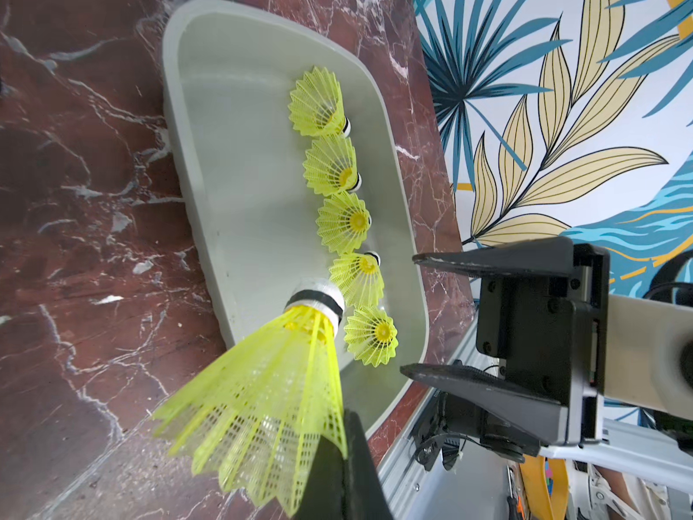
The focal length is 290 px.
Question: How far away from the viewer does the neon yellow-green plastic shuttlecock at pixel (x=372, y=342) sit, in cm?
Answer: 35.8 centimetres.

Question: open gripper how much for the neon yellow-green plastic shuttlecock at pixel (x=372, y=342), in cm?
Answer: 6.2 centimetres.

